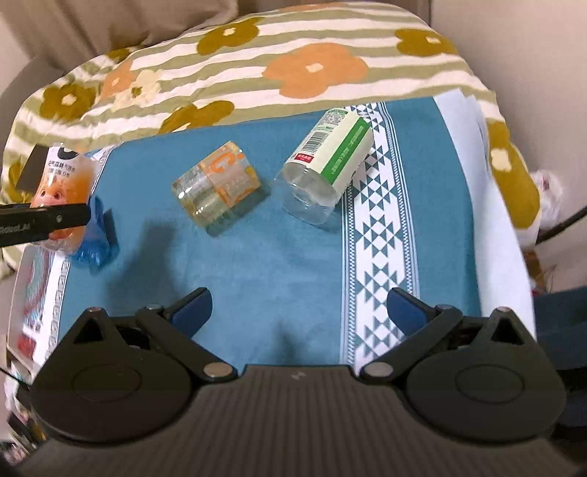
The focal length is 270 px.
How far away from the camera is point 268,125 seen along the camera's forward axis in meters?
0.341

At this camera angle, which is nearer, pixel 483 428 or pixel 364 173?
pixel 483 428

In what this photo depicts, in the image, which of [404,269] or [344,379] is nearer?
[344,379]

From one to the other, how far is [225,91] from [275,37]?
0.911 feet

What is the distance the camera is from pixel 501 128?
15.73 inches

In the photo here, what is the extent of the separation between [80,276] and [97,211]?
0.100m

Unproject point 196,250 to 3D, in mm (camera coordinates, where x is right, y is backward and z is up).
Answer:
(-110, -282, -19)

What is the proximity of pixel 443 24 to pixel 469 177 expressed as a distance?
2.915 ft

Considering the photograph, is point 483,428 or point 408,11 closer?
point 483,428

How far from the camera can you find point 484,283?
0.168 meters

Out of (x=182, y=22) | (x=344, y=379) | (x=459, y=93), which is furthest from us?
(x=182, y=22)

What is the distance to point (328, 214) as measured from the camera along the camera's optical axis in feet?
0.821

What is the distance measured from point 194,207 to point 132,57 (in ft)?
4.045

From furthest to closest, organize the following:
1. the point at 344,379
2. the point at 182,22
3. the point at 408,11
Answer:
1. the point at 182,22
2. the point at 408,11
3. the point at 344,379

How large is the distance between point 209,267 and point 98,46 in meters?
1.609

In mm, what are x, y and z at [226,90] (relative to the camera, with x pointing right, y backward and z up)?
(-199, -672, 395)

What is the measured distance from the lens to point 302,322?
8.72 inches

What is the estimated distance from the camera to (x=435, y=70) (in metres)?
0.544

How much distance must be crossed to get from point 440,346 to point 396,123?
0.943ft

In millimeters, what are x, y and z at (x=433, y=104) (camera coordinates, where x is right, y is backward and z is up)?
(173, -292, 163)

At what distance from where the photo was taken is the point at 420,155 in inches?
10.26

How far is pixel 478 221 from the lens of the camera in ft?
0.658

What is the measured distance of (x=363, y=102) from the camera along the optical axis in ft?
1.780
